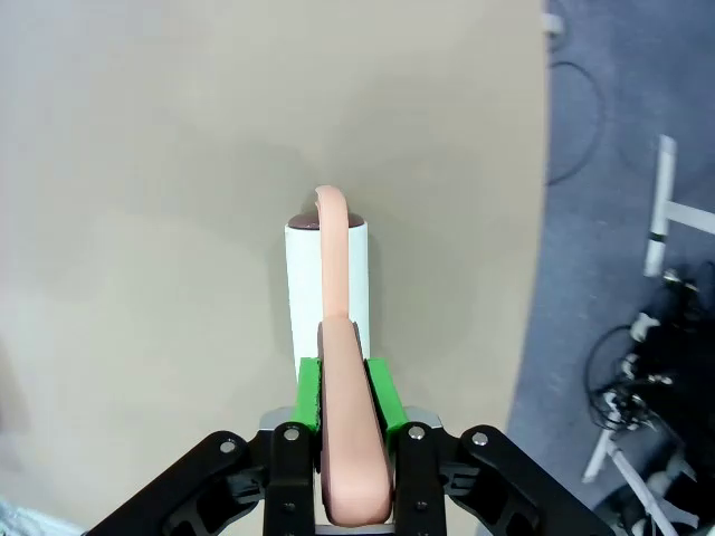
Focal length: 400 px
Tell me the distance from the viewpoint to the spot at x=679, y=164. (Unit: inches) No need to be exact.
around 41 inches

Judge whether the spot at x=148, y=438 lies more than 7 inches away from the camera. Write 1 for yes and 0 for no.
1

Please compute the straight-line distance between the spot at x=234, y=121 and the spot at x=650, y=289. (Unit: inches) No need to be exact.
around 59 inches

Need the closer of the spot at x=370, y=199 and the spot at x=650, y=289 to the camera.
the spot at x=370, y=199

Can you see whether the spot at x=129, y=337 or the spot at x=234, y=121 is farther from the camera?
the spot at x=129, y=337

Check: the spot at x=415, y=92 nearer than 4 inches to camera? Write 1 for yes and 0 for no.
0

